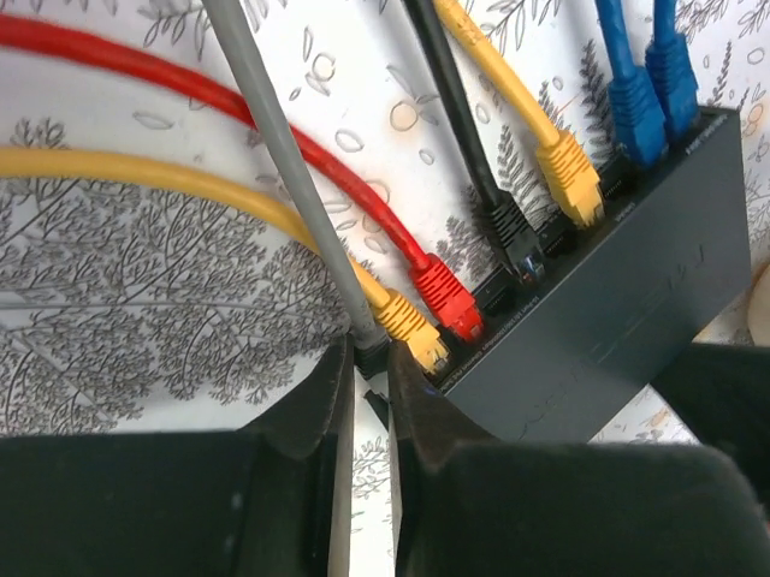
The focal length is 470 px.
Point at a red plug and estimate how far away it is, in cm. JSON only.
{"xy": [450, 301], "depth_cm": 15.0}
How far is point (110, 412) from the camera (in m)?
0.133
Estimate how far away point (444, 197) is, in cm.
14.9
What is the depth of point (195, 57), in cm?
10.3
